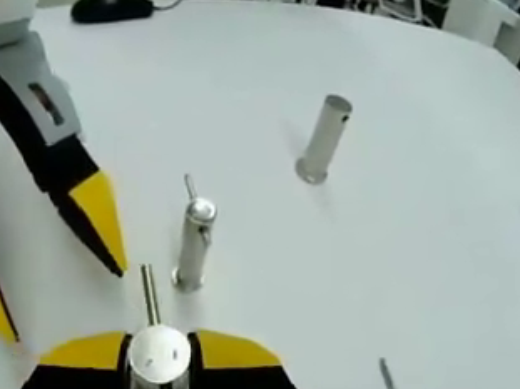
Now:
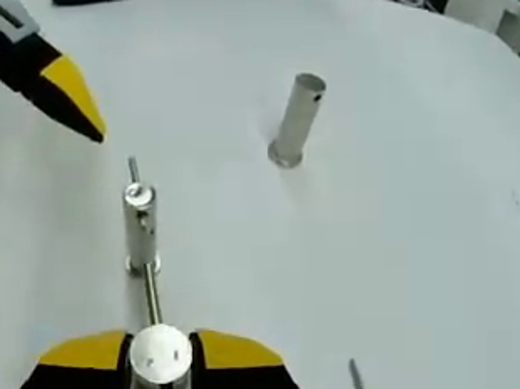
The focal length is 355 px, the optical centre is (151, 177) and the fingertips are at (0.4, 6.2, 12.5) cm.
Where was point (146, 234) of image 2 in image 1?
[205, 247]
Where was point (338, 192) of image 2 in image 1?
[362, 207]
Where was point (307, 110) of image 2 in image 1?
[335, 130]
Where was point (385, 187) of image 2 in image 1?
[404, 201]
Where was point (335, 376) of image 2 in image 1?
[367, 376]
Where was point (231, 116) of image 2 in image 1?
[259, 135]
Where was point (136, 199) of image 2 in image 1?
[201, 214]
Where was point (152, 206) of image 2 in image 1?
[212, 221]
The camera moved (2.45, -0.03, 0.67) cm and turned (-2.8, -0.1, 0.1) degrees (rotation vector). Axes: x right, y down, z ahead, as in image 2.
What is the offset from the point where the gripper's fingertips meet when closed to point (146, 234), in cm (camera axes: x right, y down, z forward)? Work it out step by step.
Match in image 1: (205, 247)
Lens distortion: small
Corrected for the turn = (205, 247) rotated by (2.8, 0.1, -0.1) degrees = (205, 229)
Parallax in x = 205 - 146 = 59 px
Pixels from centre = 205 - 151 = 54 px
Depth = (focal length × move right - pixels from centre × move ahead) / parallax = (355 × 2.45 - 54 × 0.67) / 59 = (869.75 - 36.18) / 59 = 833.57 / 59 = 14.1 cm
Right of the camera = (x - centre x) × depth / focal length = (146 - 151) × 14.1 / 355 = -0.2 cm
Down from the camera = (y - centre y) × depth / focal length = (234 - 177) × 14.1 / 355 = 2.3 cm
From the fingertips = (right, down, depth) - fingertips = (-0.2, 2.3, 14.1) - (0.4, 6.2, 12.5) = (-0.6, -3.9, 1.6) cm
Is that point where the fingertips would close? no
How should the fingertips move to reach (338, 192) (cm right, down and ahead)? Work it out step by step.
Match in image 1: (362, 207)
Lens distortion: too large to triangulate
Depth ≈ 21.6 cm
Right of the camera ≈ 12.6 cm
Down from the camera ≈ 1.0 cm
From the fingertips = (right, down, depth) - fingertips = (12.6, 1.0, 21.6) - (0.4, 6.2, 12.5) = (12.2, -5.2, 9.1) cm
Is that point where the fingertips would close? no
